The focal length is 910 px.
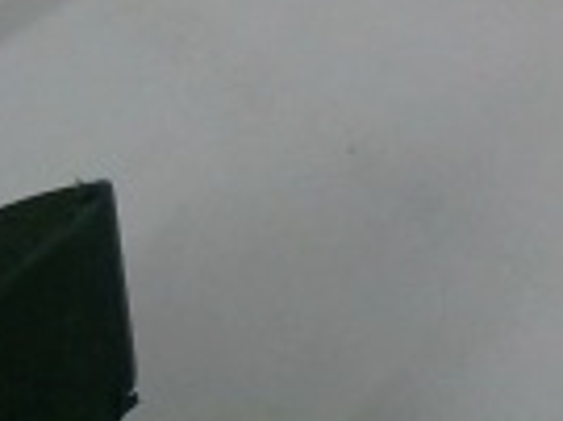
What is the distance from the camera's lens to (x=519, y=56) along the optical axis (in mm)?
173

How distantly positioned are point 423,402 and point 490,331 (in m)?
0.016

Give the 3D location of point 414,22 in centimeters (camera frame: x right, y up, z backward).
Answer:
(2.7, 3.8, -18.0)

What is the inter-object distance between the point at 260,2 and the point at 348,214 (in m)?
0.054

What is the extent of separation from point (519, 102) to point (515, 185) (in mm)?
20

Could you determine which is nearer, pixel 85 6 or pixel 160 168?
pixel 160 168

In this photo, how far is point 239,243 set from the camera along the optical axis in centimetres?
15.4

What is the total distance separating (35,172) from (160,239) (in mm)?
26

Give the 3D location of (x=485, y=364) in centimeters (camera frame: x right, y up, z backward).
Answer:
(3.2, -2.4, -13.8)

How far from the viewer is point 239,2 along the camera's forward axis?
185 millimetres

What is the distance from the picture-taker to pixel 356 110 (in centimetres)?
16.8

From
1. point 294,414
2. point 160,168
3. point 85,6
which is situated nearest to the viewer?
point 294,414

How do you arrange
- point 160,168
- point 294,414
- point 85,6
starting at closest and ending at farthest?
point 294,414 < point 160,168 < point 85,6

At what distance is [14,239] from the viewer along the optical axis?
8.0 centimetres

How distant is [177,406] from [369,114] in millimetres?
62

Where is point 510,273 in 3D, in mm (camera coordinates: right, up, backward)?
(38, -11, -147)

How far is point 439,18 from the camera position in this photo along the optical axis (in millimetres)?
180

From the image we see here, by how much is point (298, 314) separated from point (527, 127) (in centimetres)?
5.5

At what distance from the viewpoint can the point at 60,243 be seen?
7.9 cm

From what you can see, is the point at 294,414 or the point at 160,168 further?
the point at 160,168

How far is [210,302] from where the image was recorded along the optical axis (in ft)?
0.488

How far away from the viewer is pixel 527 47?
174mm
